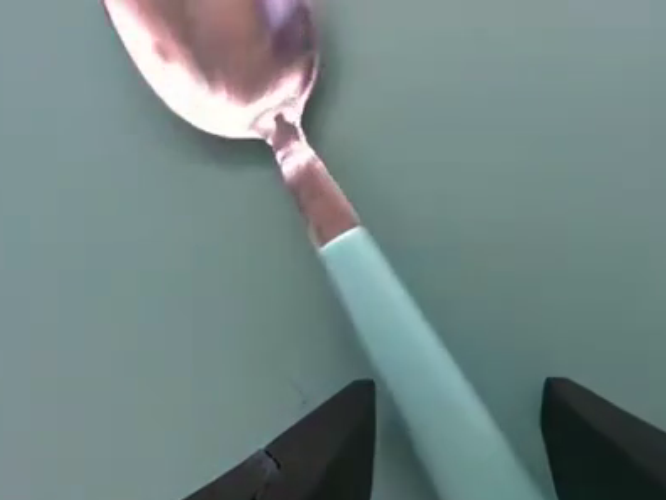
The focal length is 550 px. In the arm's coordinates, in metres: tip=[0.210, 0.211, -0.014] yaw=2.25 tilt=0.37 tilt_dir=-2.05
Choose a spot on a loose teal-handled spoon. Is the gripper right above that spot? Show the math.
Loose teal-handled spoon: at (375, 303)
Going straight down, the gripper lands at: (462, 402)
Error right in the image ≈ -0.016 m
Error up in the image ≈ 0.020 m
Image right, in the arm's axes = (cos(yaw), sin(yaw)) = (cos(2.25), sin(2.25)) = (-0.628, 0.778)
Image up, in the arm's axes = (-sin(yaw), cos(yaw)) = (-0.778, -0.628)
Move = error right × image right + error up × image up = -0.016 × (-0.628, 0.778) + 0.020 × (-0.778, -0.628) = (-0.006, -0.025) m
Goal = tip + move = (0.210, 0.211) + (-0.006, -0.025) = (0.204, 0.186) m
Length of the move = √((-0.006)² + (-0.025)²) = 0.026 m
Lined up (within 0.02 m)? 0.026 ≥ 0.02, so no
